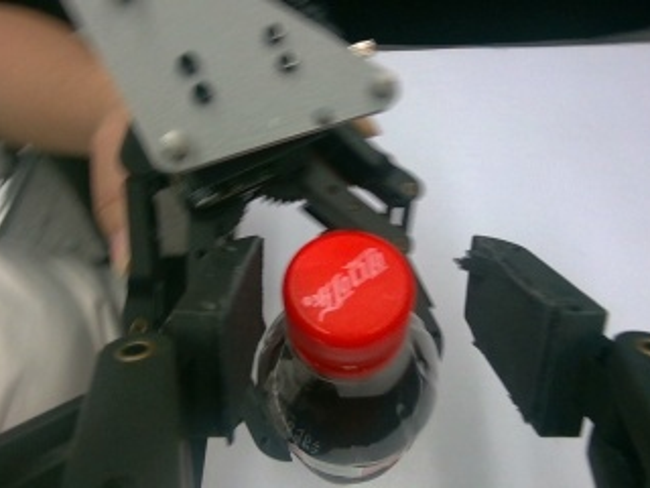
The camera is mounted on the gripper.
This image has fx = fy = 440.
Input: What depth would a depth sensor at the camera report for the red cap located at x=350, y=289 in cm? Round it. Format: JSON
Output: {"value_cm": 10}
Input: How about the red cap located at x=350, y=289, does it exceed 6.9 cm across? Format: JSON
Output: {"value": false}
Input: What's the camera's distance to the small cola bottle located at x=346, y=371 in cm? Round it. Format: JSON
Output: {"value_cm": 10}
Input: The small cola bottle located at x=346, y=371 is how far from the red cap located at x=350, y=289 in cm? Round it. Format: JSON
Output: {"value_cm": 2}
